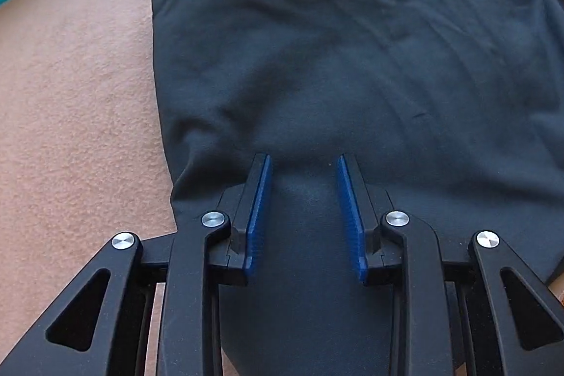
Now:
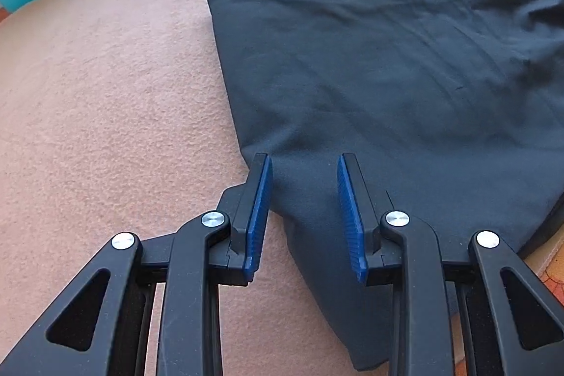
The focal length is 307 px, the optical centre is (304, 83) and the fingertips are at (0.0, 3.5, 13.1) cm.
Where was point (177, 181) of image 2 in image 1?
[138, 210]
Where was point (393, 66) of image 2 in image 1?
[381, 57]
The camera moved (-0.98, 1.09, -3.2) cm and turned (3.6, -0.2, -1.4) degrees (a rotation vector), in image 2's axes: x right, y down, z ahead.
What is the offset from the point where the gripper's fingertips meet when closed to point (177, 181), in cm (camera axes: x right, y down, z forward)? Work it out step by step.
Match in image 1: (138, 210)
Lens distortion: too large to triangulate
Estimated depth ≈ 14.0 cm
Right of the camera ≈ -6.4 cm
Down from the camera ≈ 4.9 cm
From the fingertips = (right, down, depth) - fingertips = (-6.4, 4.9, 14.0) - (0.0, 3.5, 13.1) = (-6.4, 1.4, 0.9) cm
If I closed now, would that point be between the fingertips? no
